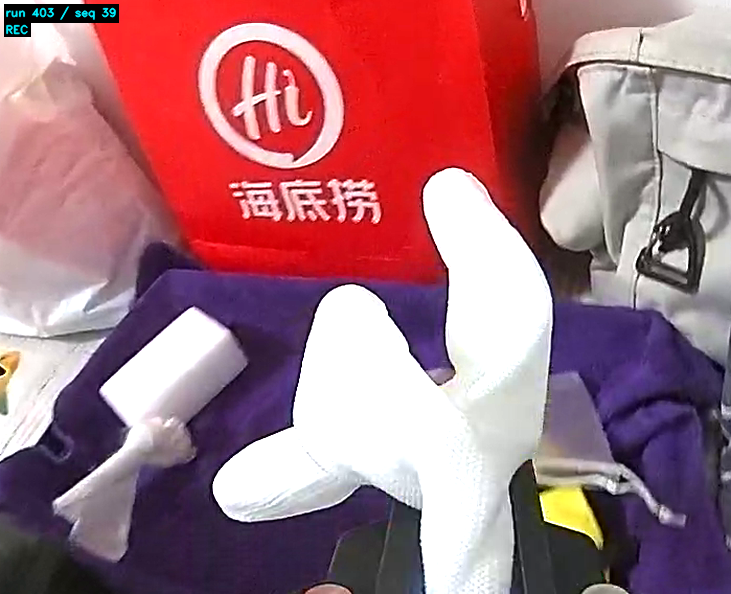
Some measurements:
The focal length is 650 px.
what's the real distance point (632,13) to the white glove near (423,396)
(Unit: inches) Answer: 12.6
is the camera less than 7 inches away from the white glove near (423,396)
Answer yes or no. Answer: Yes.
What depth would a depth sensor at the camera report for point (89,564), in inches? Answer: 10.4
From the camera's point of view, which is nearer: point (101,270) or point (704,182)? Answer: point (704,182)
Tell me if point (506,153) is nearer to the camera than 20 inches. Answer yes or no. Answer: Yes.
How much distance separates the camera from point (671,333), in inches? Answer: 11.5
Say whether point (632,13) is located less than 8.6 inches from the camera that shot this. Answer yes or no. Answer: No.
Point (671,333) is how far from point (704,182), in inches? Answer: 3.1
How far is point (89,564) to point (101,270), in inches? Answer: 8.8
